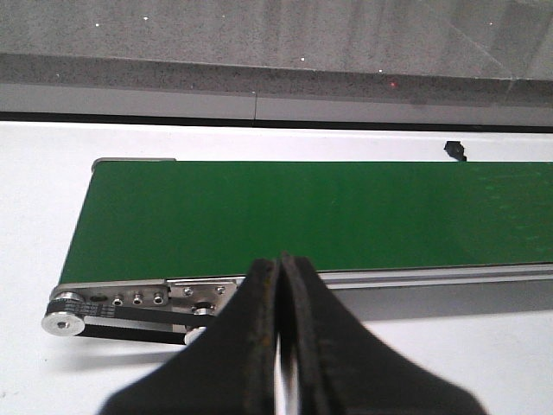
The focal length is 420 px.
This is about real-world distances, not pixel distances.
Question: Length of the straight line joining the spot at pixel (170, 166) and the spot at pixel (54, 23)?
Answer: 34.3 cm.

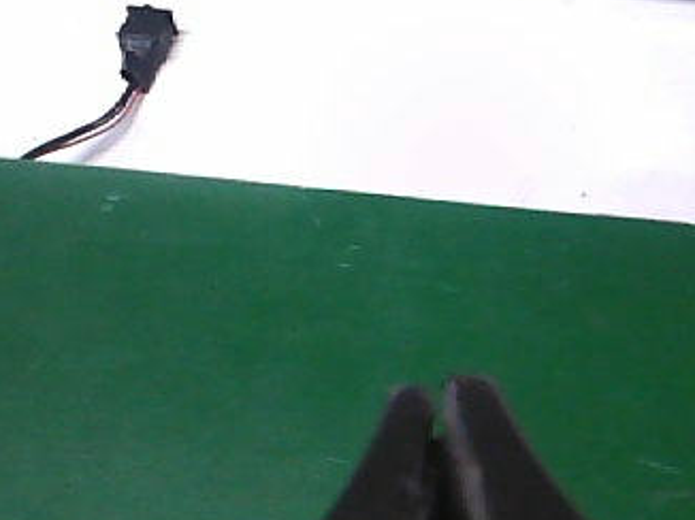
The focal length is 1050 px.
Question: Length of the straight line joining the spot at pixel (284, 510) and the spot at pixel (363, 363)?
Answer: 4.7 cm.

